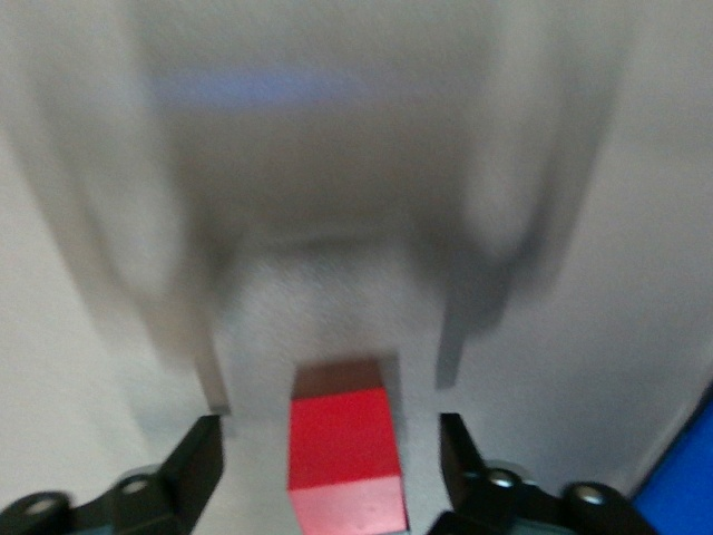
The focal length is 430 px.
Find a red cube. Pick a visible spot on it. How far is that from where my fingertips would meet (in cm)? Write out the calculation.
Where the fingertips would meet: pixel (330, 426), depth ~ 16.4 cm
Red cube: pixel (345, 487), depth ~ 13.1 cm
Ahead = object depth - fingertip depth = 13.1 - 16.4 = -3.3 cm
Right of the fingertips ~ 0.7 cm
Down from the fingertips ~ 0.7 cm
Straight-line distance = sqrt(ahead**2 + right**2 + down**2) = sqrt((-3.3)**2 + 0.7**2 + 0.7**2) = 3.4 cm
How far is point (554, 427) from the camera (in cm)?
19.2
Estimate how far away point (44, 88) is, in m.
0.098
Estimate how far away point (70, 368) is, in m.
0.143
